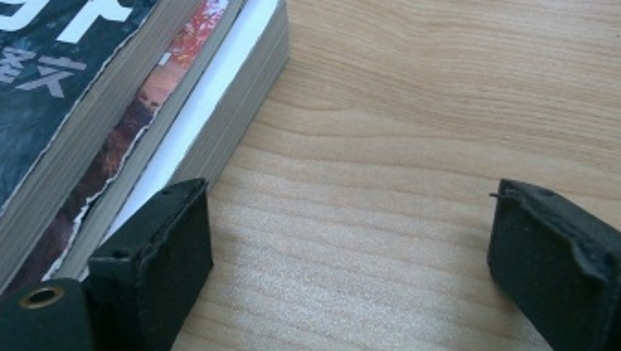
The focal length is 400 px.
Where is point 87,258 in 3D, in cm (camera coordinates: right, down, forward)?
(-4.7, 1.8, 8.5)

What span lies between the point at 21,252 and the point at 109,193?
0.064 feet

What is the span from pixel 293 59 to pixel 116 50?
61 mm

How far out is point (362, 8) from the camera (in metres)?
0.152

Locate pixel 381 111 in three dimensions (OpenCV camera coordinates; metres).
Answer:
(0.023, -0.021, 0.128)

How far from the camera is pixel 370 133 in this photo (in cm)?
12.3

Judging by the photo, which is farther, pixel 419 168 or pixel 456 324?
pixel 419 168

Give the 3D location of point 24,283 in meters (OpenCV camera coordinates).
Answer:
(-0.055, 0.021, 0.078)

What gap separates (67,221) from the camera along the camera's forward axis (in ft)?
0.273

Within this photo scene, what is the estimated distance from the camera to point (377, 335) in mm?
94

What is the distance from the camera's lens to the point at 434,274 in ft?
0.333

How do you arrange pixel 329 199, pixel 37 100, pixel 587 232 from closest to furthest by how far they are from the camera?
pixel 587 232 → pixel 37 100 → pixel 329 199

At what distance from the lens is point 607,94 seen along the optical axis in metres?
0.129

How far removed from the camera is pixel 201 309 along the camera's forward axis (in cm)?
9.8

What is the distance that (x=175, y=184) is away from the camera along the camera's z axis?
0.095 metres

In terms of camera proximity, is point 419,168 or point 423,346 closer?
point 423,346

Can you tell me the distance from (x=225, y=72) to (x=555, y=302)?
3.62 inches

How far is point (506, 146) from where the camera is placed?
0.120 metres

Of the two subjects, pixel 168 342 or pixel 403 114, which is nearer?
pixel 168 342

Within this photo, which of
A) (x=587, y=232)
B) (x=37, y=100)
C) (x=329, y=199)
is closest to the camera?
(x=587, y=232)

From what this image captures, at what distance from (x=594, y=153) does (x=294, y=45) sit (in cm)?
10.2

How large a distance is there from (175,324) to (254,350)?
29 mm

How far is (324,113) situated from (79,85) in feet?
0.222
